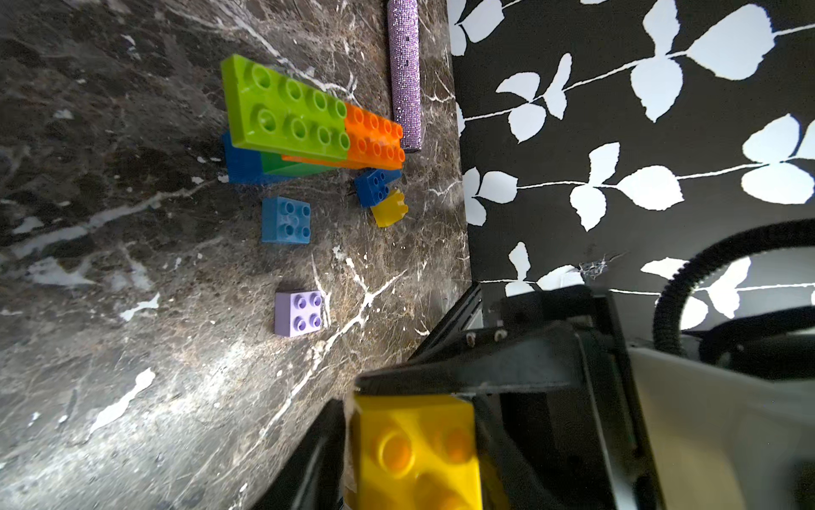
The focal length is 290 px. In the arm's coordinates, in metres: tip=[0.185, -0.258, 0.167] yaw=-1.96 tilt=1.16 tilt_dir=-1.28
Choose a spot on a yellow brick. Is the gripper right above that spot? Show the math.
Yellow brick: at (414, 445)
Going straight down, the gripper lands at: (174, 357)
Error right in the picture ≈ -0.015 m, ignoring height (the point only appears right of the landing spot because of the viewpoint)
Error up in the picture ≈ -0.001 m
Picture right, in the arm's axes = (cos(yaw), sin(yaw)) = (cos(-1.96), sin(-1.96)) = (-0.379, -0.925)
Picture up, in the arm's axes = (-sin(yaw), cos(yaw)) = (0.925, -0.379)
Move = error right × picture right + error up × picture up = -0.015 × (-0.379, -0.925) + (-0.001) × (0.925, -0.379) = (0.005, 0.014) m
New position = tip + move = (0.185, -0.258) + (0.005, 0.014) = (0.190, -0.244) m
Distance to move = √(0.005² + 0.014²) = 0.015 m
Lined up (within 0.02 m)? 0.015 < 0.02, so yes
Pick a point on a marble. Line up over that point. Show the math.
Marble: at (131, 264)
Going straight down, the gripper lands at: (174, 357)
Error right in the picture ≈ -0.025 m
Error up in the picture ≈ 0.050 m
Picture right, in the arm's axes = (cos(yaw), sin(yaw)) = (cos(-1.96), sin(-1.96)) = (-0.379, -0.925)
Picture up, in the arm's axes = (-sin(yaw), cos(yaw)) = (0.925, -0.379)
Move = error right × picture right + error up × picture up = -0.025 × (-0.379, -0.925) + 0.050 × (0.925, -0.379) = (0.056, 0.004) m
New position = tip + move = (0.185, -0.258) + (0.056, 0.004) = (0.241, -0.254) m
Distance to move = √(0.056² + 0.004²) = 0.056 m
Already lined up (within 0.02 m)? 0.056 ≥ 0.02, so no
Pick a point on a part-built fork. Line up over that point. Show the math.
Part-built fork: at (308, 119)
Going straight down, the gripper lands at: (174, 357)
Error right in the picture ≈ 0.004 m
Error up in the picture ≈ 0.115 m
Picture right, in the arm's axes = (cos(yaw), sin(yaw)) = (cos(-1.96), sin(-1.96)) = (-0.379, -0.925)
Picture up, in the arm's axes = (-sin(yaw), cos(yaw)) = (0.925, -0.379)
Move = error right × picture right + error up × picture up = 0.004 × (-0.379, -0.925) + 0.115 × (0.925, -0.379) = (0.105, -0.047) m
New position = tip + move = (0.185, -0.258) + (0.105, -0.047) = (0.290, -0.305) m
Distance to move = √(0.105² + (-0.047)²) = 0.115 m
Already lined up (within 0.02 m)? 0.115 ≥ 0.02, so no
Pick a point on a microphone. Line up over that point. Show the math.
Microphone: at (404, 66)
Going straight down, the gripper lands at: (174, 357)
Error right in the picture ≈ 0.211 m
Error up in the picture ≈ 0.311 m
Picture right, in the arm's axes = (cos(yaw), sin(yaw)) = (cos(-1.96), sin(-1.96)) = (-0.379, -0.925)
Picture up, in the arm's axes = (-sin(yaw), cos(yaw)) = (0.925, -0.379)
Move = error right × picture right + error up × picture up = 0.211 × (-0.379, -0.925) + 0.311 × (0.925, -0.379) = (0.208, -0.313) m
New position = tip + move = (0.185, -0.258) + (0.208, -0.313) = (0.393, -0.571) m
Distance to move = √(0.208² + (-0.313)²) = 0.376 m
Already lined up (within 0.02 m)? 0.376 ≥ 0.02, so no
